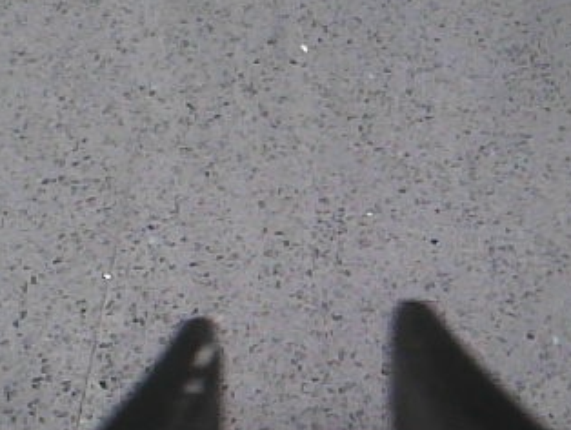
Prompt: What's the camera's distance to the spot at x=15, y=57? (Unit: centimetres) Round it. Spell it out.
Response: thirty-seven centimetres

Prompt: Does the spot at x=504, y=361 appear closer to the camera than the spot at x=30, y=10 in this picture?
Response: yes

Prompt: I need the actual distance from the spot at x=48, y=115 to the spot at x=504, y=361, not the on-screen one. (Unit: centimetres) Round it. Spell it out.
Response: twenty centimetres

Prompt: Check whether the distance from the camera to the spot at x=311, y=372 exceeds 40 centimetres.
Response: no

